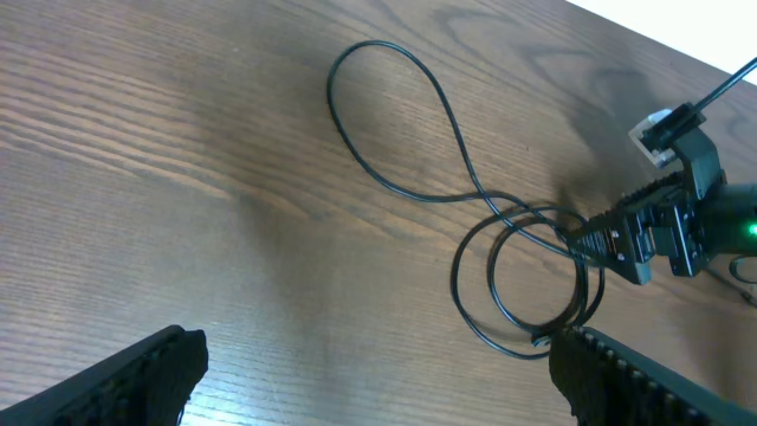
- L/R offset from the fingertips to the coil @ (x=534, y=290): right by 0.153 m
- the coil @ (x=534, y=290) forward distance from tips along the gripper's pointing direction: 0.240 m
